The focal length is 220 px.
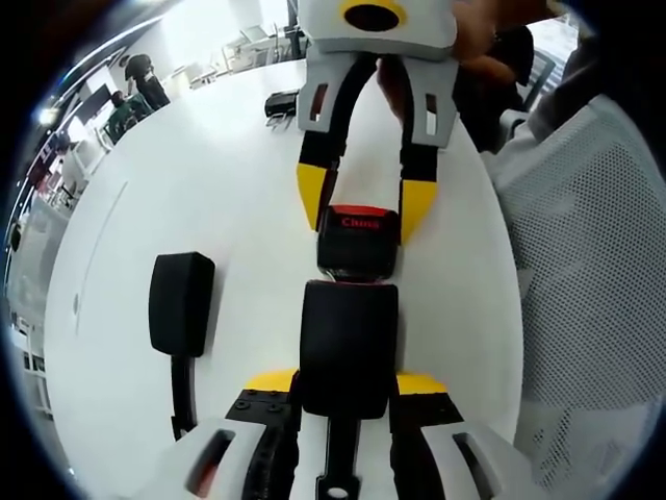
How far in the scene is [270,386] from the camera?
80 millimetres

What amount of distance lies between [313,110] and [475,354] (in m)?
0.190

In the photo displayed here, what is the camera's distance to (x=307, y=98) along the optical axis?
10.6cm

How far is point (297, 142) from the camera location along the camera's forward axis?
0.676 feet

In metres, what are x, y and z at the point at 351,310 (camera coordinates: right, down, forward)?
(0.004, 0.023, 0.107)

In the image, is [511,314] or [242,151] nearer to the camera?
[511,314]

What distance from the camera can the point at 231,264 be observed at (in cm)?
15.5

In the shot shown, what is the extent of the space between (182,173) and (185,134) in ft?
0.431

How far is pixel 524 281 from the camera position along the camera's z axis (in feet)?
0.485

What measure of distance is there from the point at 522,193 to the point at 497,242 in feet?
0.219

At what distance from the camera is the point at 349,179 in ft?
0.589

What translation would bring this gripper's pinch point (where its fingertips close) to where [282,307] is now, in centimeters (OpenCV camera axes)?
(-4.4, -3.0, 2.6)

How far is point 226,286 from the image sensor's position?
0.149m

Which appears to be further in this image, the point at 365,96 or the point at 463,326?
the point at 365,96

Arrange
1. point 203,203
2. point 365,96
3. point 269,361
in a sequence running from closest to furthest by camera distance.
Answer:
point 269,361, point 203,203, point 365,96

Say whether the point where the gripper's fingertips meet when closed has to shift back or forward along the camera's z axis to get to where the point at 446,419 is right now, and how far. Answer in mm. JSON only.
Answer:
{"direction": "back", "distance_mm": 60}

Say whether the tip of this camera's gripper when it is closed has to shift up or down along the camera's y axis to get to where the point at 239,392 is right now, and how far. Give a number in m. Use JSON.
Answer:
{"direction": "down", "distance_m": 0.028}

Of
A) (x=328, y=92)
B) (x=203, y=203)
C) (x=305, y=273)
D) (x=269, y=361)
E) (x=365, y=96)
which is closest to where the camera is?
(x=328, y=92)

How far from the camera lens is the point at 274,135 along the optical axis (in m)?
0.215

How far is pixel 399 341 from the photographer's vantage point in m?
0.130

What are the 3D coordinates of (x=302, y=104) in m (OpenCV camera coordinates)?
(-0.025, -0.099, 0.109)

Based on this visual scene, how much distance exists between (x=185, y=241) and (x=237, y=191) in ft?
0.226

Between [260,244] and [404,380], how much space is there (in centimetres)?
13.5

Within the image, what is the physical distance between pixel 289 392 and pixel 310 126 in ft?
0.466

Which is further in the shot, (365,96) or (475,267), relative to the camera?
(365,96)

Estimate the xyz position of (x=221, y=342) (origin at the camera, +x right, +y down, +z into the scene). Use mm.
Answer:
(-87, 55, 133)

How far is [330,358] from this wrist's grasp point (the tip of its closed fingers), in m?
0.022
